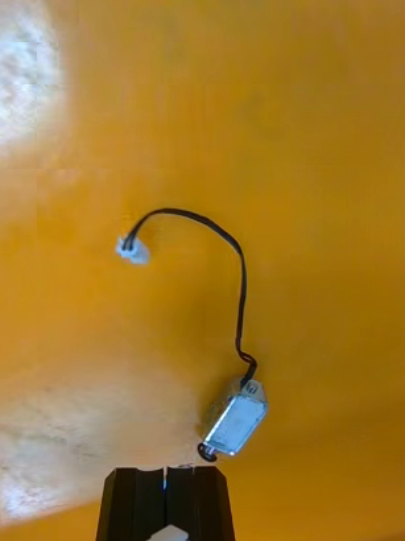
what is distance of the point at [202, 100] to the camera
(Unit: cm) 13.1 cm.
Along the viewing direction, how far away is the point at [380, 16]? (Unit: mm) 129 mm.
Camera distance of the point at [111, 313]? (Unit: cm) 14.9 cm.
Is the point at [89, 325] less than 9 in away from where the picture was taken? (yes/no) Yes.
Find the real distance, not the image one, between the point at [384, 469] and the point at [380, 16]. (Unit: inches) 5.5 in.
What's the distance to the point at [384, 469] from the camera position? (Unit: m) 0.178 m.
